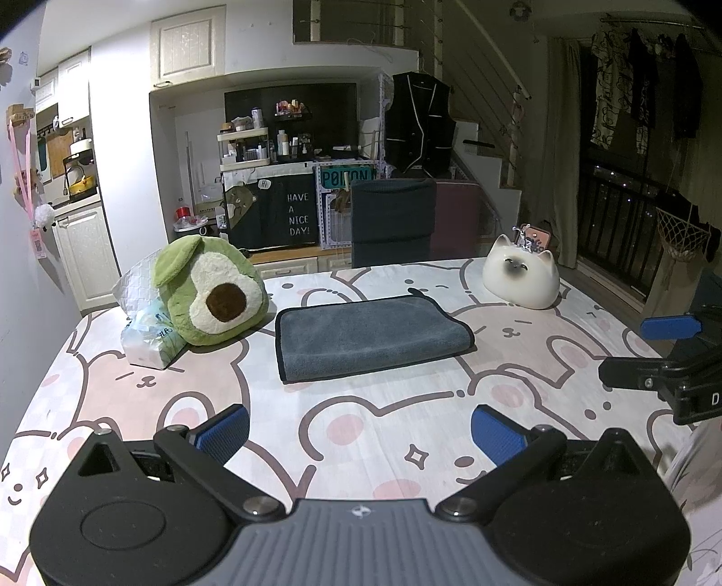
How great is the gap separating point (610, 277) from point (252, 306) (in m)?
3.05

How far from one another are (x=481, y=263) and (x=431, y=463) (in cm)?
61.5

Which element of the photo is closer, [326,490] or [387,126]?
[326,490]

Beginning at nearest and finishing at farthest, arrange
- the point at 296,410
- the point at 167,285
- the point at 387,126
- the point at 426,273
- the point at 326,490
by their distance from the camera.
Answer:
the point at 326,490 < the point at 296,410 < the point at 167,285 < the point at 426,273 < the point at 387,126

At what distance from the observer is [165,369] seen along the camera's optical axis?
1.597ft

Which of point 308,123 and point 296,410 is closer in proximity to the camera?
point 296,410

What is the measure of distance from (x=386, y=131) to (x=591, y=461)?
86.89 inches

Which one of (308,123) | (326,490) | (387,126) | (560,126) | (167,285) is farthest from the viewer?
(560,126)

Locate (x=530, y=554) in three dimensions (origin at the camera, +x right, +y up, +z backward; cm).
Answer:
(2.9, -3.8, -4.2)

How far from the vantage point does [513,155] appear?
2165 millimetres

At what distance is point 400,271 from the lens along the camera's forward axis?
0.78 metres

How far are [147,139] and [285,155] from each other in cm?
93.2

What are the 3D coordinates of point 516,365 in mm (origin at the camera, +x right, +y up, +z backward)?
(248, -58, -493)

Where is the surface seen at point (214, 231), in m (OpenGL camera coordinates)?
(-1.053, 0.711, -2.216)

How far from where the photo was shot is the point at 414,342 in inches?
19.90

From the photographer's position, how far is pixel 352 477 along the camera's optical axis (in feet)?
1.12

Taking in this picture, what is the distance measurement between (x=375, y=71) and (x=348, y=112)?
459 mm

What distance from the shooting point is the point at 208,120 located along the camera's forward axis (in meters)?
1.93

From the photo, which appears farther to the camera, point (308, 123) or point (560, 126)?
point (560, 126)

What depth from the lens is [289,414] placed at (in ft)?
1.38

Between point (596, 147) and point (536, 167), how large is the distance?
0.66m

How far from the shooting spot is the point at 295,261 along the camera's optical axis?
2.25m

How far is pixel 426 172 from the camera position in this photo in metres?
2.07
